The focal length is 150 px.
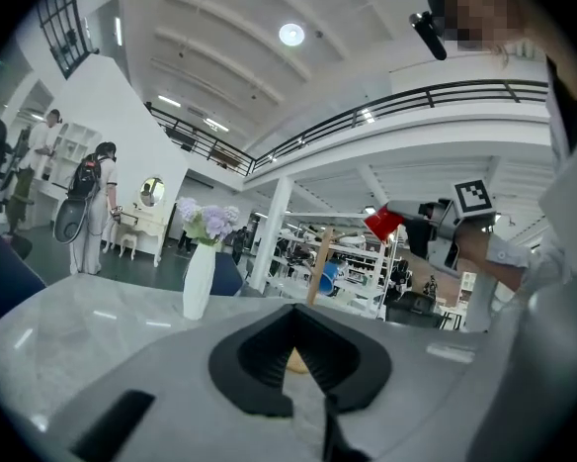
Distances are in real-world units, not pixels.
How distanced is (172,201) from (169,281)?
1.56 m

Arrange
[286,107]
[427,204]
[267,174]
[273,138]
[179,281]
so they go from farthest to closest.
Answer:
[273,138], [286,107], [267,174], [179,281], [427,204]

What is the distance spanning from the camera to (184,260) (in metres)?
3.12

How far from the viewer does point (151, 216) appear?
7.307ft

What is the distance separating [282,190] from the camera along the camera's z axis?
9.773ft

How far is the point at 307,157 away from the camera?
2590 mm

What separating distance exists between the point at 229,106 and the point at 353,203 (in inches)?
256.35

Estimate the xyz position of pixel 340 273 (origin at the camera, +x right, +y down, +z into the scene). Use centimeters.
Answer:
(67.8, 55.7, 184.9)

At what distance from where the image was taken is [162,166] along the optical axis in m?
2.30

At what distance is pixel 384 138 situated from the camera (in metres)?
1.51

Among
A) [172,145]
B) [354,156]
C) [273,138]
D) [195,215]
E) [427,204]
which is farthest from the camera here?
[273,138]

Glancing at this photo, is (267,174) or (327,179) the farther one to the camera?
(267,174)

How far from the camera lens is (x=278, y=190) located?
3.05m

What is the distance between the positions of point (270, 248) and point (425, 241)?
273.4 cm

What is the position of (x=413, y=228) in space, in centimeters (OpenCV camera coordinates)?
(24.0, -0.6, 23.7)

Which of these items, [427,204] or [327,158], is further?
[327,158]

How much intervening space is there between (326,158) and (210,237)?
7.767 ft

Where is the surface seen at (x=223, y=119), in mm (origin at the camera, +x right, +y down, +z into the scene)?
(-3171, -5461, 5975)

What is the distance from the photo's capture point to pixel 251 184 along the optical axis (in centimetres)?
435.3

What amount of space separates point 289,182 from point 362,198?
1.89m

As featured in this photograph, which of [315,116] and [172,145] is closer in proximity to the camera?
[172,145]

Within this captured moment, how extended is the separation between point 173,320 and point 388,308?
155.4 centimetres

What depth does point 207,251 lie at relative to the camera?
1.189ft
